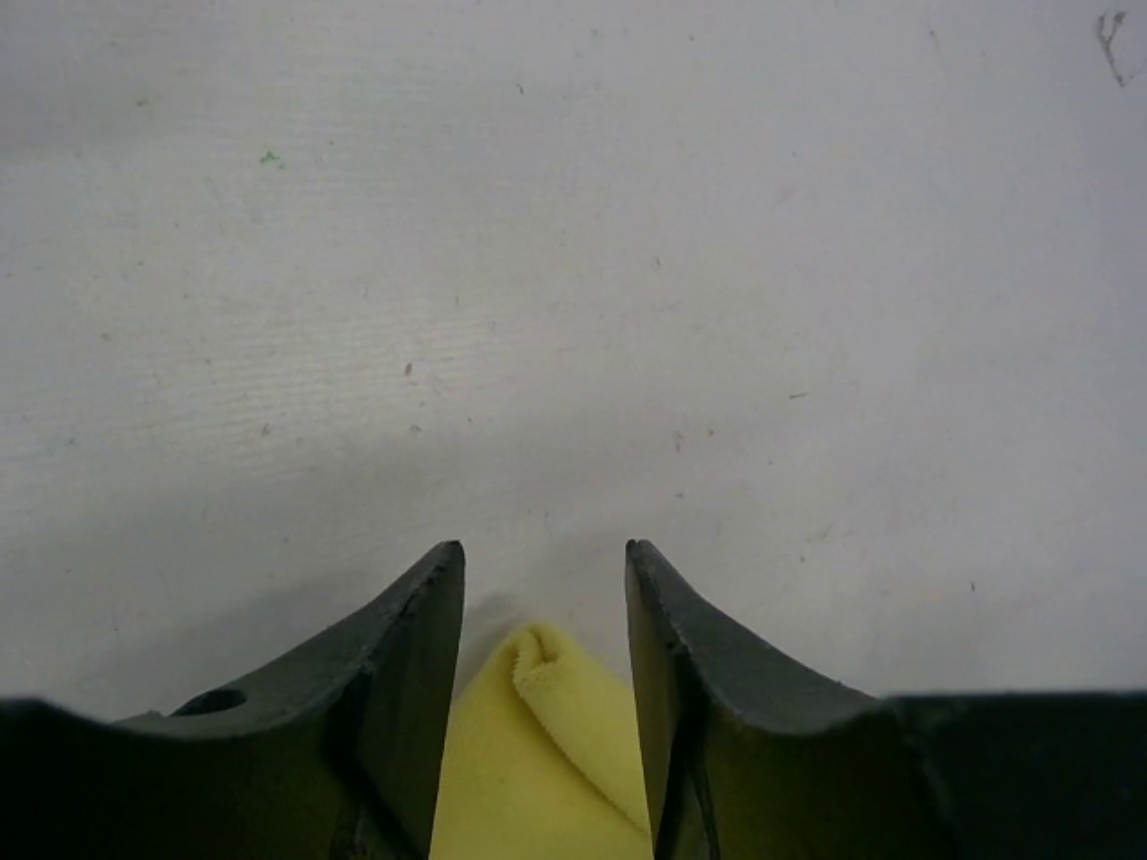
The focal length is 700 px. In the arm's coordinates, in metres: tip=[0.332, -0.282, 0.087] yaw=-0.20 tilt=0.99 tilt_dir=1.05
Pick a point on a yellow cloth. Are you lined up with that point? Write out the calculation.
Yellow cloth: at (540, 783)
Going straight down, the gripper lands at: (447, 531)
Offset right in the image ~ 0.027 m
Offset up in the image ~ -0.076 m
Image right, in the arm's axes = (cos(yaw), sin(yaw)) = (cos(-0.20), sin(-0.20)) = (0.980, -0.199)
Image up, in the arm's axes = (-sin(yaw), cos(yaw)) = (0.199, 0.980)
Move = offset right * image right + offset up * image up = 0.027 * (0.980, -0.199) + (-0.076) * (0.199, 0.980) = (0.011, -0.080) m
Goal = tip + move = (0.332, -0.282) + (0.011, -0.080) = (0.343, -0.362) m
Distance to move = sqrt(0.011**2 + (-0.080)**2) = 0.081 m
Lined up (within 0.02 m)? 0.081 >= 0.02, so no
